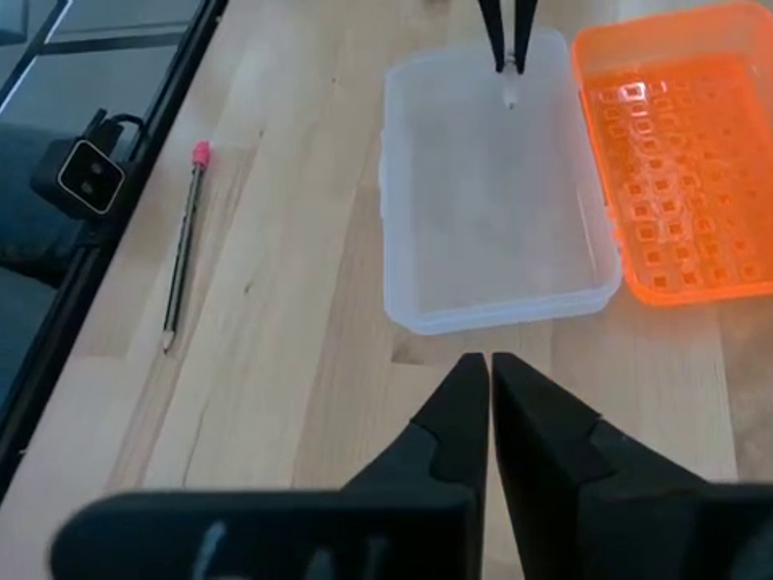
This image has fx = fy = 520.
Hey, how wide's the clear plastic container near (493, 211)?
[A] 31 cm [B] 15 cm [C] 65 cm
[B]
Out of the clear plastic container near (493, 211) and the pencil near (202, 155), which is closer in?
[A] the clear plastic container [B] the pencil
[A]
